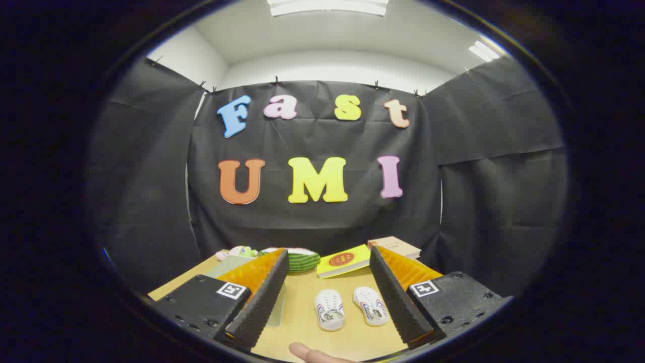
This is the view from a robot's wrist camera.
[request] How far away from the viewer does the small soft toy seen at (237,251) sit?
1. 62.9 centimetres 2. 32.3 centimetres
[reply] 1
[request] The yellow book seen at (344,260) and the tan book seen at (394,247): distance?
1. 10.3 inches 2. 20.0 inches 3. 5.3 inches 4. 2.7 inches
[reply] 1
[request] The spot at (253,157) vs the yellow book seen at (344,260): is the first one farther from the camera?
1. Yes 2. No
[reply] 1
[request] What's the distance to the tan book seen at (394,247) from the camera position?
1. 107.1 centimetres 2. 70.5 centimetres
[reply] 2
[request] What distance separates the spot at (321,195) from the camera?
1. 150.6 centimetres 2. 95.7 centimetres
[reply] 2
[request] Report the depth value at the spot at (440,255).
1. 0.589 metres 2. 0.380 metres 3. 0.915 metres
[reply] 3
